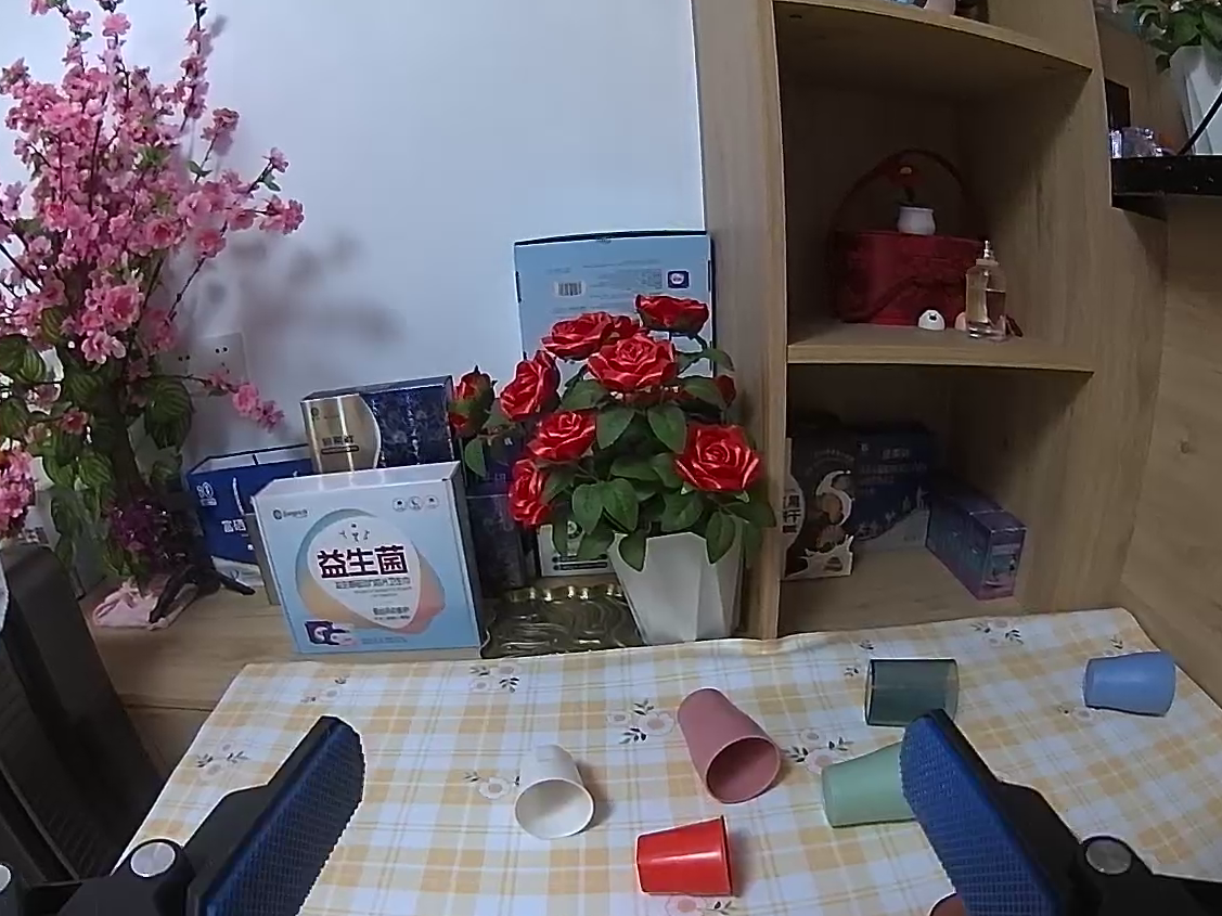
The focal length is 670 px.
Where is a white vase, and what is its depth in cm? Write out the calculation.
Position in the image: (683, 595)
Edges: (625, 591), (739, 583)
Apparent size = sqrt((739 - 625)^2 + (591 - 583)^2) = 114 px
Real size: about 13.4 cm
Distance = focal length * real size / apparent size = 670 * 13.4 / 114 = 78.8 cm
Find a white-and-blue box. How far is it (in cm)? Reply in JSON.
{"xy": [370, 556], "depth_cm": 80.1}
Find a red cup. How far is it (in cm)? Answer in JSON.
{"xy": [677, 860], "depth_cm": 44.6}
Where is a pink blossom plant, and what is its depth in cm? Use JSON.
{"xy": [123, 204], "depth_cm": 67.1}
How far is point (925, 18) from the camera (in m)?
0.489
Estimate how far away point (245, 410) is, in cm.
88.3
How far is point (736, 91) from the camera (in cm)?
61.8
